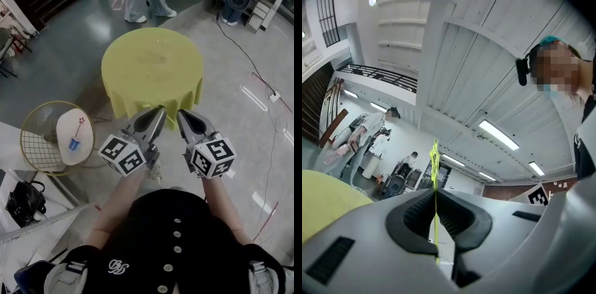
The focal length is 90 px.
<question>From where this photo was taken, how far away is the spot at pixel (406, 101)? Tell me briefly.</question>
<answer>1.97 meters or so.</answer>
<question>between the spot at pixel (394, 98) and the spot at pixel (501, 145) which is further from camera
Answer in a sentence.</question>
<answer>The spot at pixel (501, 145) is the farther one.</answer>
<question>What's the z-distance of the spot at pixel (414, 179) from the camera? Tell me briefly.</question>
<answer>About 2.44 meters from the camera.</answer>
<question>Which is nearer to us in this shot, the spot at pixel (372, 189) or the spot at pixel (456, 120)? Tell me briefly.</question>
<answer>the spot at pixel (372, 189)</answer>
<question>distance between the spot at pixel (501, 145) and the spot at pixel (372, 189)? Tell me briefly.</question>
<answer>Estimated: 3.68 meters.</answer>
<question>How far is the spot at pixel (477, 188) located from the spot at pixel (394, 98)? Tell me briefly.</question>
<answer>Looks like 6.31 meters.</answer>
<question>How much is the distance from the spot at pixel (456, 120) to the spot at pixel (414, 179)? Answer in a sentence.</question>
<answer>The distance is about 2.15 meters.</answer>
